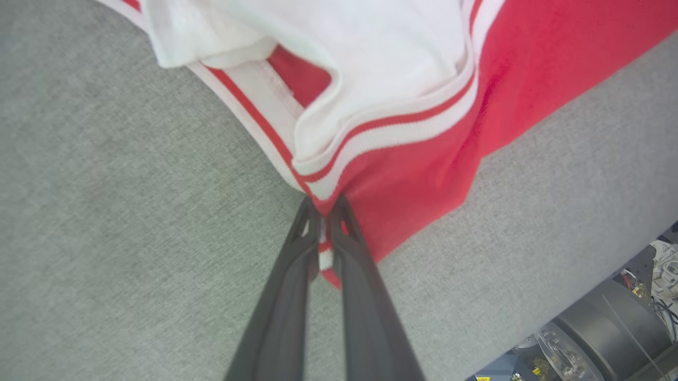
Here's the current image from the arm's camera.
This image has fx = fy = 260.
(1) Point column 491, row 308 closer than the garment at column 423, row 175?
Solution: no
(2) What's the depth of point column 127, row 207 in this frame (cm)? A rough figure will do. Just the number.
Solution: 11
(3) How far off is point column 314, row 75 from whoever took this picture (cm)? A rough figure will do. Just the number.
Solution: 10
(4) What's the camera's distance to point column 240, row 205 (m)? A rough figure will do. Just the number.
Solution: 0.11
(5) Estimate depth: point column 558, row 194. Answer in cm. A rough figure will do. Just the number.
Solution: 14
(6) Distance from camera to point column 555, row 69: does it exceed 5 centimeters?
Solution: yes
